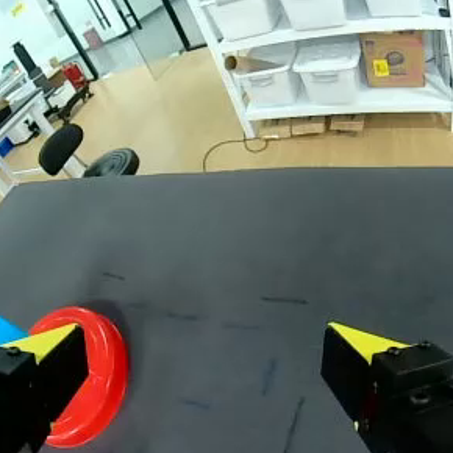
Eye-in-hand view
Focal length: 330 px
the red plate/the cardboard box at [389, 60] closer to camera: the red plate
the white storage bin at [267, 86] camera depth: 152.5 centimetres
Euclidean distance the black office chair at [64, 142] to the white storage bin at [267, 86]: 101.5 centimetres
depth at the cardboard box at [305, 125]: 158.8 centimetres
